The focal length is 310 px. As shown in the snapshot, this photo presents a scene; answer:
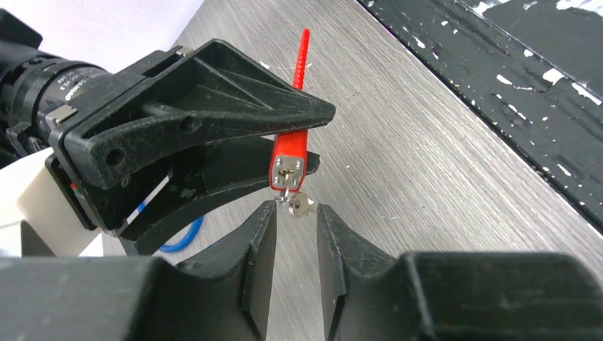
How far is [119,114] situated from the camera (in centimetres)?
12.2

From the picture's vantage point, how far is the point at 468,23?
0.298 meters

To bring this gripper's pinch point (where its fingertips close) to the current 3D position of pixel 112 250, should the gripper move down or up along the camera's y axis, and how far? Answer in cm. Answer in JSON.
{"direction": "down", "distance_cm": 15.0}

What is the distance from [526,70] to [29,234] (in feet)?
1.150

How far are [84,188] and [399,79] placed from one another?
304 millimetres

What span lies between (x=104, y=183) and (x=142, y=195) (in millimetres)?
45

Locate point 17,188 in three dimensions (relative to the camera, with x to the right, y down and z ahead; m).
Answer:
(-0.109, 0.007, 0.117)

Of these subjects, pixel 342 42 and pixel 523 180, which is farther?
pixel 342 42

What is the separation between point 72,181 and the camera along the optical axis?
12.2 centimetres

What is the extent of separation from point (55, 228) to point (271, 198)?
0.281 m

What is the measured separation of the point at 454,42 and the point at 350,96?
0.120 m

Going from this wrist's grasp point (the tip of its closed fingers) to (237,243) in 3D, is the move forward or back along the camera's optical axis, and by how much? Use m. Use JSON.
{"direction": "back", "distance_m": 0.057}

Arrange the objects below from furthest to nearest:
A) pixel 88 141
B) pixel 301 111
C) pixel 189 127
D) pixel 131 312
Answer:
pixel 301 111, pixel 189 127, pixel 88 141, pixel 131 312

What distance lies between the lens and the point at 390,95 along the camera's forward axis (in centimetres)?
33.4

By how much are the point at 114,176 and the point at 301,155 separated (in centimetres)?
8.5

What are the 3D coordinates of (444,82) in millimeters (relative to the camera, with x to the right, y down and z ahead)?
(143, -89, 304)

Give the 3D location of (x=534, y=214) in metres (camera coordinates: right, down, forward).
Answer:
(0.183, 0.034, 0.238)

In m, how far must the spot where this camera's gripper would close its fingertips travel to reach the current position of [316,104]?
0.061

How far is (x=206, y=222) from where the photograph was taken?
47.9 cm

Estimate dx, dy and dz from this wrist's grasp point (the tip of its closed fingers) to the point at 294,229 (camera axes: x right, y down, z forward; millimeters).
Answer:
(-6, 53, 225)

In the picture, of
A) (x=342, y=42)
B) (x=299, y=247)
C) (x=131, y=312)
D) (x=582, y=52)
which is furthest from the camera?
(x=342, y=42)

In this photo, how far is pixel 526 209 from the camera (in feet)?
0.794

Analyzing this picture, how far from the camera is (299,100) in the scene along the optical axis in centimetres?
17.3

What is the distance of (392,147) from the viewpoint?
12.63 inches

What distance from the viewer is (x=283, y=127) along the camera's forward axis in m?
0.160

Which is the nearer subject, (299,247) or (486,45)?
(486,45)

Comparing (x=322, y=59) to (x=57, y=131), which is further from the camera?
(x=322, y=59)
